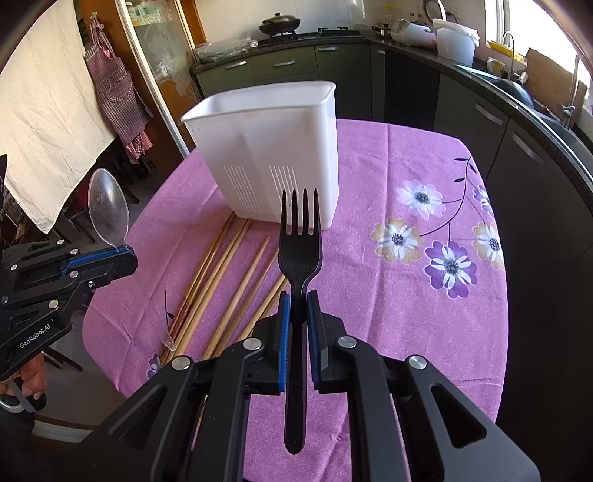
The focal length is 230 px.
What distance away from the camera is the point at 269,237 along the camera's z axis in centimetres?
27.8

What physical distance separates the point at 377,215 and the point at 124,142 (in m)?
1.40

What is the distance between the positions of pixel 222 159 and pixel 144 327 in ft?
0.75

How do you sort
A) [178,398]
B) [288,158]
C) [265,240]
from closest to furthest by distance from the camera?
[178,398] → [288,158] → [265,240]

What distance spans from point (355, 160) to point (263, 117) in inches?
8.71

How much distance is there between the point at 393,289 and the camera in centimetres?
21.5

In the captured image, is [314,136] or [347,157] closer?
[314,136]

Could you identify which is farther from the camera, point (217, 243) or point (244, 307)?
point (217, 243)

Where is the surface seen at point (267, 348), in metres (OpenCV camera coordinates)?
(-0.011, 0.040, 0.082)

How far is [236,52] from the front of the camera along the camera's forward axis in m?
1.18

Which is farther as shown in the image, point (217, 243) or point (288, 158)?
point (217, 243)

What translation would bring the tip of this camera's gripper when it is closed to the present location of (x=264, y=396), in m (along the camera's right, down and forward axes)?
(-0.030, 0.105, 0.049)

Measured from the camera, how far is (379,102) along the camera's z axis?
4.425 ft

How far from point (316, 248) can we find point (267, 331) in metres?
0.06

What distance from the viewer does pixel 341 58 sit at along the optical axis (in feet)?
3.92

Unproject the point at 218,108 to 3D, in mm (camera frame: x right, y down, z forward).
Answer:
(-85, -153, 214)

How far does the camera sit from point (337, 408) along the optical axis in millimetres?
162

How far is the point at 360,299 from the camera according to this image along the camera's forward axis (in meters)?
0.22

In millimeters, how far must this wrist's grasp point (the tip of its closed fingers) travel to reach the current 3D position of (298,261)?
27

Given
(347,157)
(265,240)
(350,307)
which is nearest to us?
(350,307)

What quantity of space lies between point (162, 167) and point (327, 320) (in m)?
1.61

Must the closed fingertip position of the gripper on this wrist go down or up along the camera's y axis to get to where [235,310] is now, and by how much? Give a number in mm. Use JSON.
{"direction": "down", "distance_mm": 34}

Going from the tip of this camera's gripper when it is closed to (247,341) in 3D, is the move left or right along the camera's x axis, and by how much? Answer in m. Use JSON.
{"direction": "left", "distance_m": 0.019}

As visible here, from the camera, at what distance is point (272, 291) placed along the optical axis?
0.775 feet

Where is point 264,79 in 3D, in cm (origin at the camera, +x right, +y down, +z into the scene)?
(-21.9, -119.5, 133.2)

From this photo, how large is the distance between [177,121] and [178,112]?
0.07 m

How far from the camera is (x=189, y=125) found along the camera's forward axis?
0.593ft
